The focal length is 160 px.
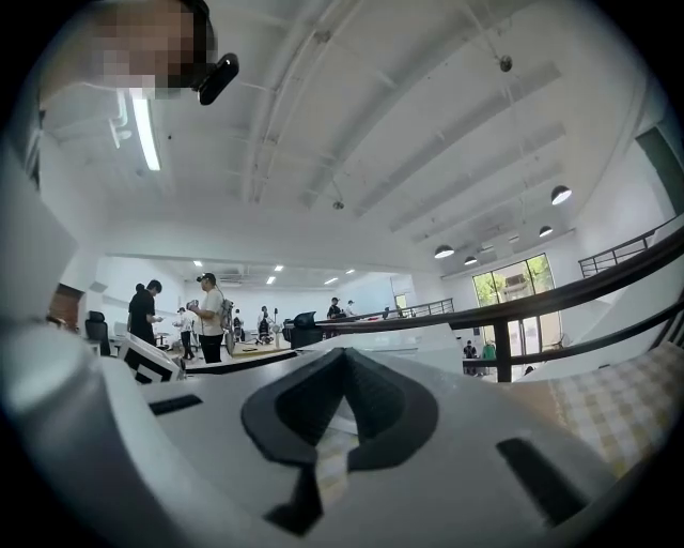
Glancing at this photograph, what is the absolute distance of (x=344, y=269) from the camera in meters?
4.20

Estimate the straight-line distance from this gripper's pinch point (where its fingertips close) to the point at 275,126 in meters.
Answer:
2.77

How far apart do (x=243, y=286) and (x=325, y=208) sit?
433.9 cm

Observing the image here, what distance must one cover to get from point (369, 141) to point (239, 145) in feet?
6.90

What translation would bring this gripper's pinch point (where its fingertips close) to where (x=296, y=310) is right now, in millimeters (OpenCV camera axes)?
(-1700, 1457, 5647)

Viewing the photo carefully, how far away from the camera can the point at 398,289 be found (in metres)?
5.75

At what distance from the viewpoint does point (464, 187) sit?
3236 millimetres

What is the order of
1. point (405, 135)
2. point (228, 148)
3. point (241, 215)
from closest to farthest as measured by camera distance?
point (228, 148) → point (405, 135) → point (241, 215)

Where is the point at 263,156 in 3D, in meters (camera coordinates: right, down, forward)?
(-1.228, -1.761, 2.052)

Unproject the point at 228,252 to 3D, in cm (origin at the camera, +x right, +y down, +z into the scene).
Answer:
(-212.4, -33.7, 261.9)

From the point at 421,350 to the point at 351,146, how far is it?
9.735 ft

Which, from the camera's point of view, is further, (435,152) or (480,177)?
(480,177)

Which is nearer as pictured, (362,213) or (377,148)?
(377,148)

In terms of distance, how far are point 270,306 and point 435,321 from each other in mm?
5986

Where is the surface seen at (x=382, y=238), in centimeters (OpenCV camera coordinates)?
(124.0, -100.9, 492.3)

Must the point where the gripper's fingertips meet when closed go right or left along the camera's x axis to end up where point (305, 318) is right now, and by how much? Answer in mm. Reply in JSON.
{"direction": "left", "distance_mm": 386}

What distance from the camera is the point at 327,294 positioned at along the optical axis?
607.9 centimetres

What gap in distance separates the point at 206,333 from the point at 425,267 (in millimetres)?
6705

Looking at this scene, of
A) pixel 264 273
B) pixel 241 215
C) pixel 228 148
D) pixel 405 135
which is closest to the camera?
pixel 228 148

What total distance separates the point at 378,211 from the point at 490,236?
4547 millimetres

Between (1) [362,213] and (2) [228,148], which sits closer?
(2) [228,148]

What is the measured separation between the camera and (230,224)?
271.2cm

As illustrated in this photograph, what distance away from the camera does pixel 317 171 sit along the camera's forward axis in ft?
9.25

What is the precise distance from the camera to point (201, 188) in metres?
2.33

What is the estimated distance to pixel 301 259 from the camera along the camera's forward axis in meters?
3.41

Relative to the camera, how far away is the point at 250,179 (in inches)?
93.20

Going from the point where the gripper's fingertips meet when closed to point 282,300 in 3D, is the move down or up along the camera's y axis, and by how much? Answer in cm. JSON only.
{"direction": "down", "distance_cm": 106.8}
